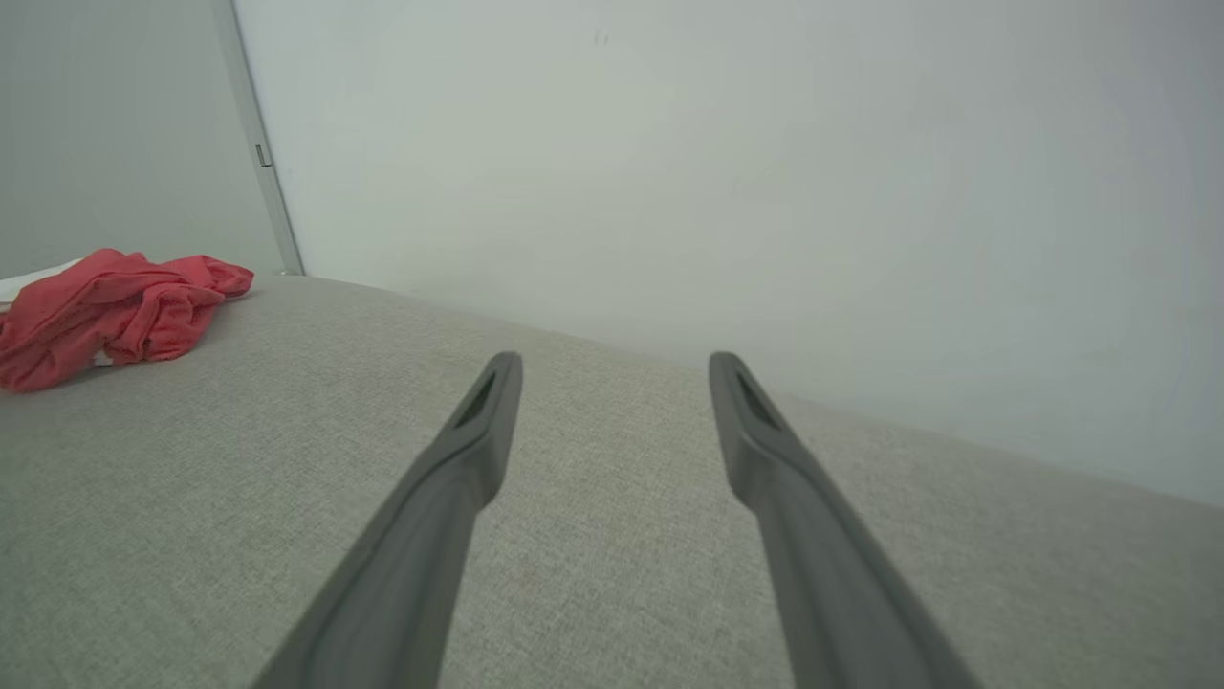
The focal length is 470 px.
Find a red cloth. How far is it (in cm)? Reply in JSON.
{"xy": [125, 307], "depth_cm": 31.7}
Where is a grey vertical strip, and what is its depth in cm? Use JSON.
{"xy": [261, 144], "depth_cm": 79.7}
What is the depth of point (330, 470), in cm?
23.3
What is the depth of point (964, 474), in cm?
26.2
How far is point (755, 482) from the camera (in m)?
0.080
